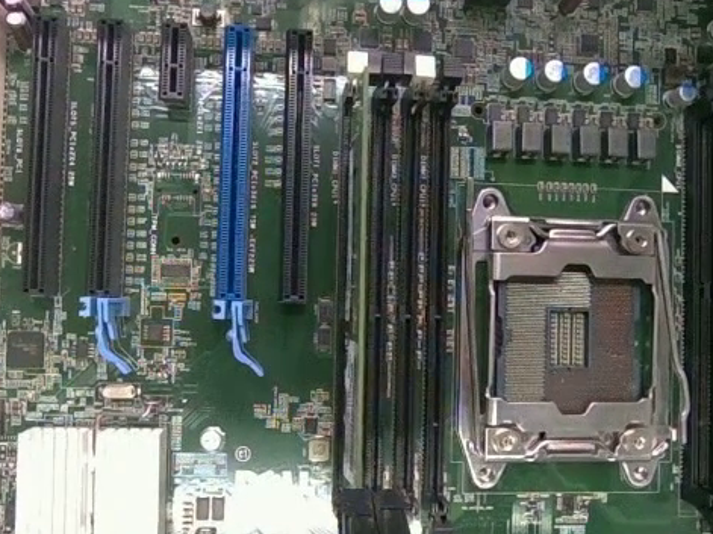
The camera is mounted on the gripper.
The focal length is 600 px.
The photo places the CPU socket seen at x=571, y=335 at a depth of 8.3 in.
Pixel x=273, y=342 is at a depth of 7.9 in.
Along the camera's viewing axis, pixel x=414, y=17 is 8.2 in out.
